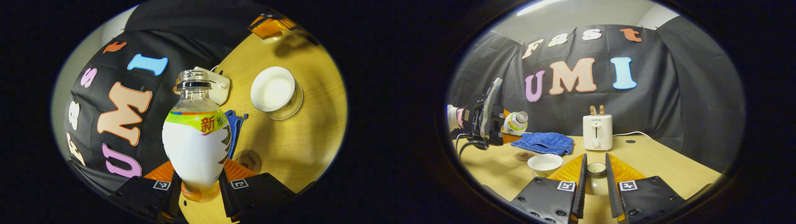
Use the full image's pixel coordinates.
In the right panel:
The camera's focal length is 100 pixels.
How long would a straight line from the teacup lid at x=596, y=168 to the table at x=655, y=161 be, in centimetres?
28.4 centimetres
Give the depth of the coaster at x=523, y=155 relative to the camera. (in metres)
0.292 metres
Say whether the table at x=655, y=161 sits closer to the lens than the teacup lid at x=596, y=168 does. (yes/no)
No
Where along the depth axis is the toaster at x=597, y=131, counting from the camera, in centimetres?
44.1 centimetres
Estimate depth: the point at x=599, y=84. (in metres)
0.771 metres
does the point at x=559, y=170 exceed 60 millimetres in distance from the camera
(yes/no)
Yes
